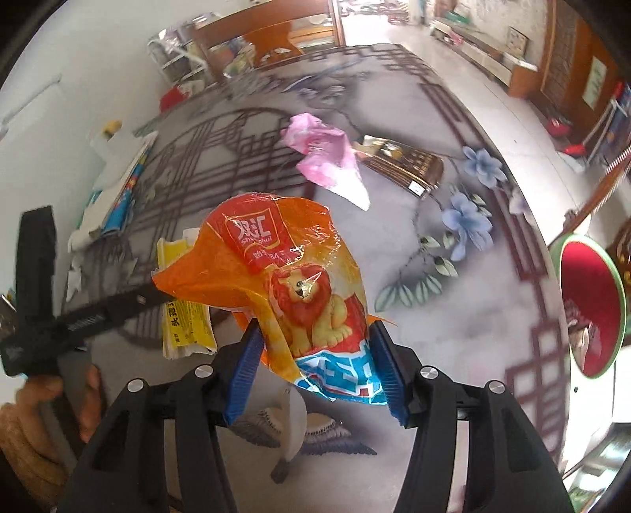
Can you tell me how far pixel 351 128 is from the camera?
0.279 meters

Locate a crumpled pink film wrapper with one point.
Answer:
(327, 154)

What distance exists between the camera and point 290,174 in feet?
0.883

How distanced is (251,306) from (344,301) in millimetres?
42

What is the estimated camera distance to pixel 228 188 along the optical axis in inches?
11.34

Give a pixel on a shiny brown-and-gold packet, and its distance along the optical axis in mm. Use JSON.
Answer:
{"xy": [398, 161], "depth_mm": 207}

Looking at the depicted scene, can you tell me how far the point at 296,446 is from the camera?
0.160m

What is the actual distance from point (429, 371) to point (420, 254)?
0.144 metres

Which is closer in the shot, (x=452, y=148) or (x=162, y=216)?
(x=452, y=148)

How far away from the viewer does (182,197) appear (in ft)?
1.014

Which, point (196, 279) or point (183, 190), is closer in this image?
point (196, 279)

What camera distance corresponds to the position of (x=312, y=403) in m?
0.172

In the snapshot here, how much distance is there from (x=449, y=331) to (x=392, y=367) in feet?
0.391

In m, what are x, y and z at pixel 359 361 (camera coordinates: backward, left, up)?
(-0.100, -0.019, -0.042)

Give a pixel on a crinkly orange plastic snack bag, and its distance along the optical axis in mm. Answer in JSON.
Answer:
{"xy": [275, 276], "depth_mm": 107}

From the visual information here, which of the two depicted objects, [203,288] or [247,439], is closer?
[203,288]

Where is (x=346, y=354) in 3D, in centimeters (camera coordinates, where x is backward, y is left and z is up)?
(-9.9, -1.3, -3.8)

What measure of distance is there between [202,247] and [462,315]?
0.192m

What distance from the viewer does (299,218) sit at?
0.396 ft

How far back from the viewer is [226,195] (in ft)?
0.927
